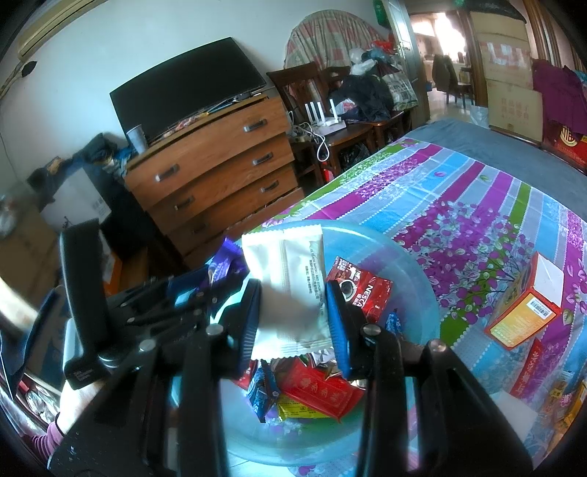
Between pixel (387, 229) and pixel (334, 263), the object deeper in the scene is pixel (387, 229).
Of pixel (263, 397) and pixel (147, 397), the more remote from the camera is pixel (263, 397).
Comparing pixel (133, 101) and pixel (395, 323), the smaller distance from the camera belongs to pixel (395, 323).
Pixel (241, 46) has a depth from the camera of one hundred eleven centimetres.
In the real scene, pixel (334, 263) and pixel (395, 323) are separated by fourteen centimetres, point to point.
